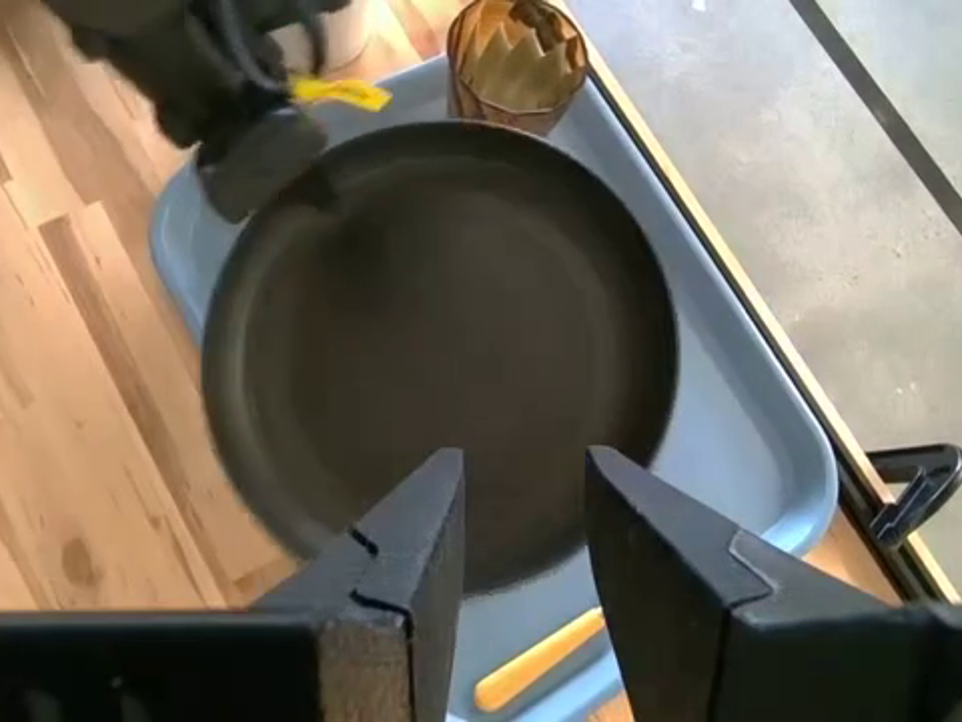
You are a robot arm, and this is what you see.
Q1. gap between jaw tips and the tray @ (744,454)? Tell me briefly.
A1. 423 mm from the fingertips.

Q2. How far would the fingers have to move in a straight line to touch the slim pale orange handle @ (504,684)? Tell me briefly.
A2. Around 359 mm to the slim pale orange handle @ (504,684).

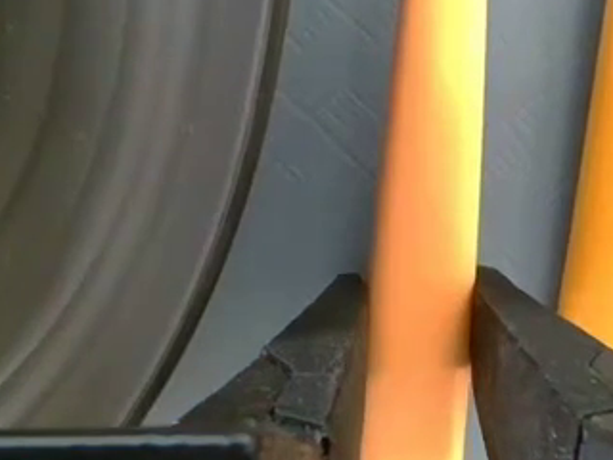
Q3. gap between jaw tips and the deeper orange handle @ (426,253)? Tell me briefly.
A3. 19 mm from the fingertips.

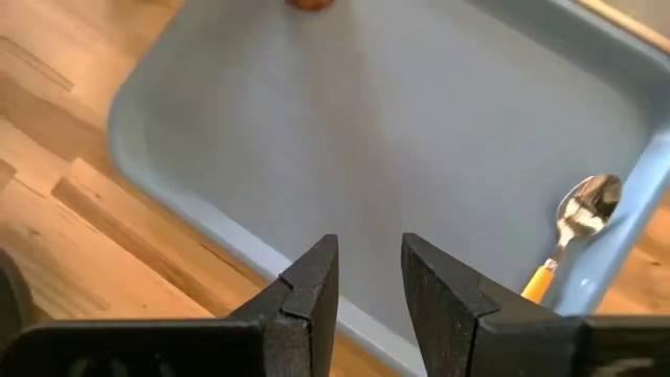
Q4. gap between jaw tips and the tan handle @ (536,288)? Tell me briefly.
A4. 251 mm from the fingertips.

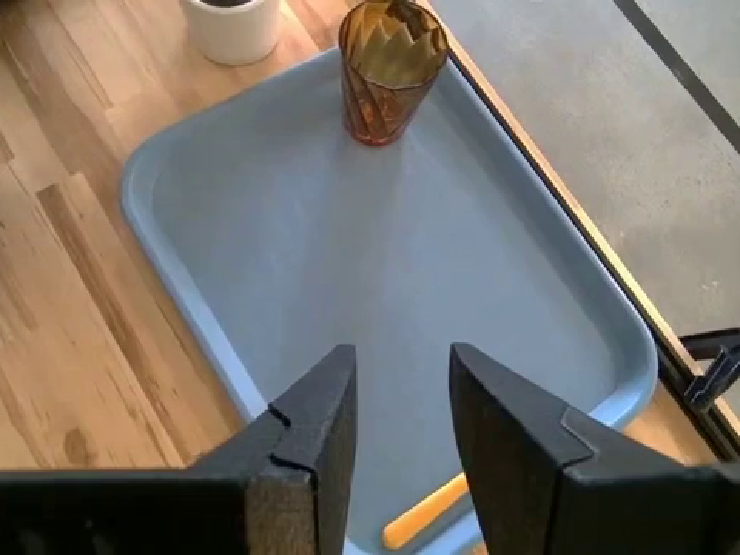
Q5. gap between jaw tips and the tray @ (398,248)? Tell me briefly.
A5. 376 mm from the fingertips.

